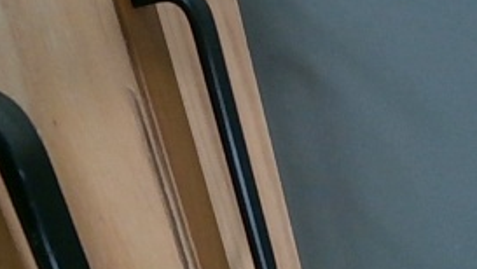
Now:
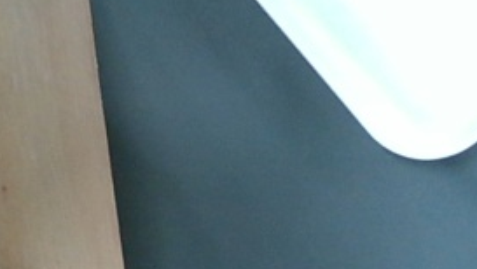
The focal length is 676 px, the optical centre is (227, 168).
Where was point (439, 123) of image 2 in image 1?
out of view
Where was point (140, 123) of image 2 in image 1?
[304, 38]
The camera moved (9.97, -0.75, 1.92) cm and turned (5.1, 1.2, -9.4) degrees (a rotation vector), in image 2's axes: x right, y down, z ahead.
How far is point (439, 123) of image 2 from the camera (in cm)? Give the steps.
Same point in image 1: out of view, so can't triangulate
Estimated depth ~ 32.9 cm
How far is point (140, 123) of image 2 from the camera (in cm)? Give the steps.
Same point in image 1: (304, 38)
Lens distortion: small
Without the rotation = (304, 38) rotated by (-5.1, -1.2, 9.4) degrees = (304, 112)
Disparity in x = 304 - 140 = 164 px
Pixels from centre = 304 - 227 = 77 px
Depth = (focal length * move right - pixels from centre * move ahead) / disparity = (676 * 9.97 - 77 * 1.92) / 164 = (6739.72 - 147.84) / 164 = 6591.88 / 164 = 40.2 cm
